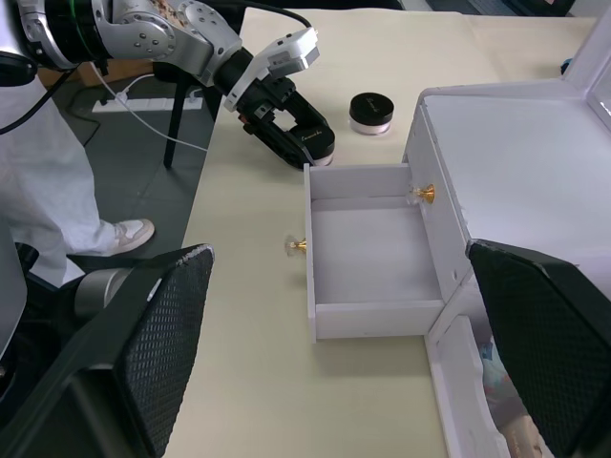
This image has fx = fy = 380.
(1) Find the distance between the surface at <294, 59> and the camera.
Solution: That's 33.2 centimeters.
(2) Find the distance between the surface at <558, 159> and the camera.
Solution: That's 24.9 centimeters.
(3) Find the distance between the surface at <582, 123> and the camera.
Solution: That's 27.4 centimeters.
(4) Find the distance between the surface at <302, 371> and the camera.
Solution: That's 27.4 centimeters.
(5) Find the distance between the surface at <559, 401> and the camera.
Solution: That's 6.9 centimeters.
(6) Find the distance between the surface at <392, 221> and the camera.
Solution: That's 35.5 centimeters.
